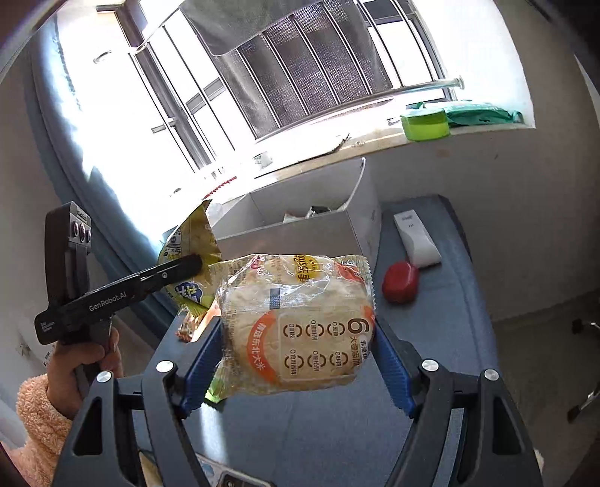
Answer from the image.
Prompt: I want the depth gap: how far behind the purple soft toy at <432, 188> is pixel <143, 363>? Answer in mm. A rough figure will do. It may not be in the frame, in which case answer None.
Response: None

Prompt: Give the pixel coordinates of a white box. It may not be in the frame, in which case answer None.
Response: <300, 240>

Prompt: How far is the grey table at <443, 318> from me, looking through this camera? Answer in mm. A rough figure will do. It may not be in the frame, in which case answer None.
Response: About 218 mm from the camera.

